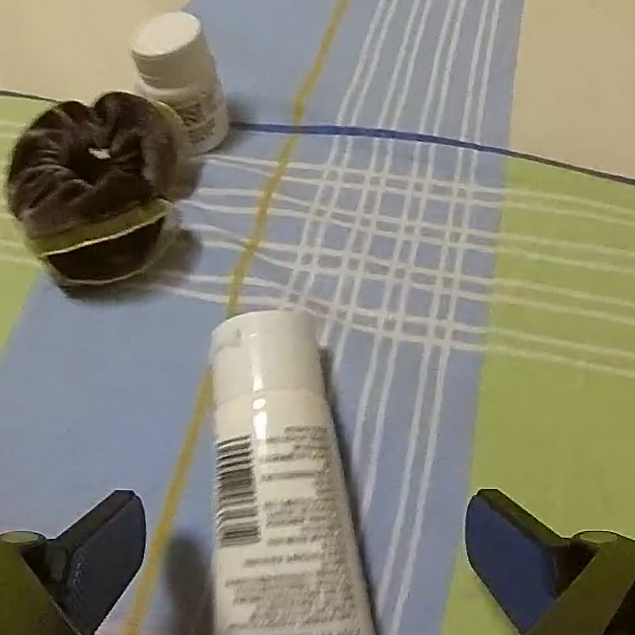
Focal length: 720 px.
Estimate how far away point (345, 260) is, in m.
0.22
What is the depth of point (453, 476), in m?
0.18
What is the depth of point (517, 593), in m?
0.11
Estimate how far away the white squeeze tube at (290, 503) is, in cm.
16.7
